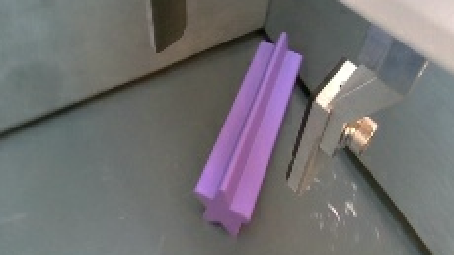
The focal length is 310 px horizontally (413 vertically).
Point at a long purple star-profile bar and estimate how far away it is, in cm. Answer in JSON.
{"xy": [229, 182], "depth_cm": 21.6}
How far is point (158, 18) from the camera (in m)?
0.140
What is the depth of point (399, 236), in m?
0.242
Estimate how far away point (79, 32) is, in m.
0.286
